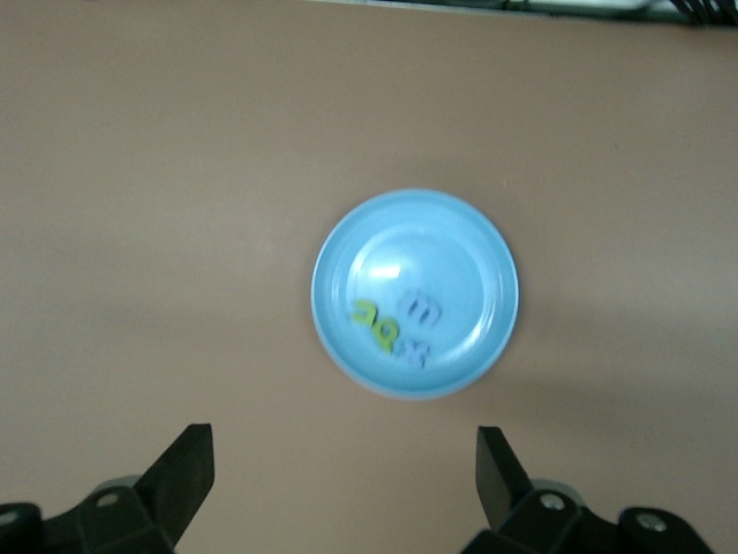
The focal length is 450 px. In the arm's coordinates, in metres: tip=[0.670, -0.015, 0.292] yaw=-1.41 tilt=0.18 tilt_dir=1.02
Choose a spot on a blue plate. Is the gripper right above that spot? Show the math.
Blue plate: pixel (416, 279)
Where the gripper would land: (402, 351)
Error right in the picture ~ 0.016 m
Error up in the picture ~ 0.072 m
Picture right, in the arm's axes = (cos(yaw), sin(yaw)) = (cos(-1.41), sin(-1.41)) = (0.160, -0.987)
Picture up, in the arm's axes = (-sin(yaw), cos(yaw)) = (0.987, 0.160)
Move = error right * picture right + error up * picture up = 0.016 * (0.160, -0.987) + 0.072 * (0.987, 0.160) = (0.074, -0.004) m
Goal = tip + move = (0.670, -0.015) + (0.074, -0.004) = (0.744, -0.019) m
Distance to move = sqrt(0.074**2 + (-0.004)**2) = 0.074 m
Lined up (within 0.02 m)? 0.074 >= 0.02, so no
